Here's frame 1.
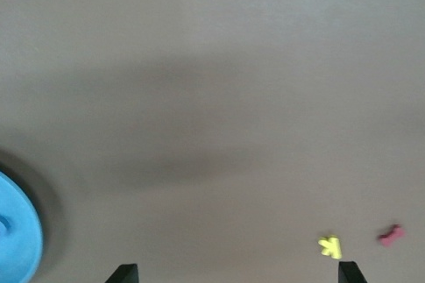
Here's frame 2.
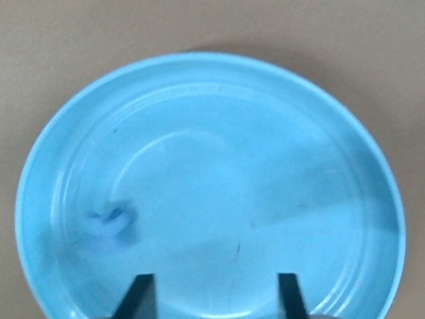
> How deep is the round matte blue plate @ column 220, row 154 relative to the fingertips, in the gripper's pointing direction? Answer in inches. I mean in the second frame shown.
2.2 inches
